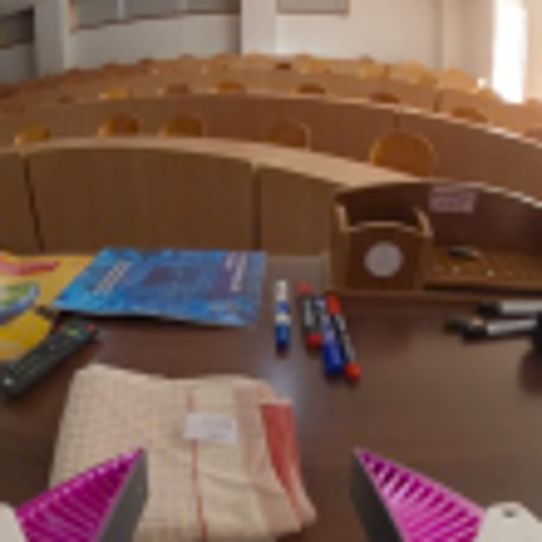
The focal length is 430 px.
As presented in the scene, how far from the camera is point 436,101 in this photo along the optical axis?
349.8cm

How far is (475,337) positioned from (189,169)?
184.7cm

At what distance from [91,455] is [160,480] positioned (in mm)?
64

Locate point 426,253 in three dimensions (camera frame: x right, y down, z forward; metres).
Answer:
(0.210, -0.025, 0.559)

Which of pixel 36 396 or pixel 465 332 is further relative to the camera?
pixel 465 332

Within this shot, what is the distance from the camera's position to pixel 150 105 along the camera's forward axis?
3.281 meters

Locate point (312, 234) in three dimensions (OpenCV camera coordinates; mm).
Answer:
(176, -156, 1795)

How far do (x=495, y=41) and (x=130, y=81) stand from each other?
16.774 ft

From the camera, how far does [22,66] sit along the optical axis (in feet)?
19.779

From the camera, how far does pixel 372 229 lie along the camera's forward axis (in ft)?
1.805

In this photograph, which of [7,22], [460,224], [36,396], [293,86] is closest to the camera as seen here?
[36,396]

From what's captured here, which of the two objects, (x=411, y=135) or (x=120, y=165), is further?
(x=411, y=135)

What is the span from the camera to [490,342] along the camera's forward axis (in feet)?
1.633

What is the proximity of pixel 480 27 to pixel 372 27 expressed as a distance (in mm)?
1808

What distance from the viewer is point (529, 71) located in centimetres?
447.7

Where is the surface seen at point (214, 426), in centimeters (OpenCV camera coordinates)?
(-4.8, 13.2, 35.0)

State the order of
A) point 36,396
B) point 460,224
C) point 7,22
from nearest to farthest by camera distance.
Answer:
point 36,396 < point 460,224 < point 7,22

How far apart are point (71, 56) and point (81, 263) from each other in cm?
729.6

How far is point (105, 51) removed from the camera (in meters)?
6.252

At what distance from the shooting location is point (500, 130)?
2.345m

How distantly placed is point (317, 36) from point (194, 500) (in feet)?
23.532

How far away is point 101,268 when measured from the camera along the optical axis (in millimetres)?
645

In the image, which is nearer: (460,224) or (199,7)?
(460,224)
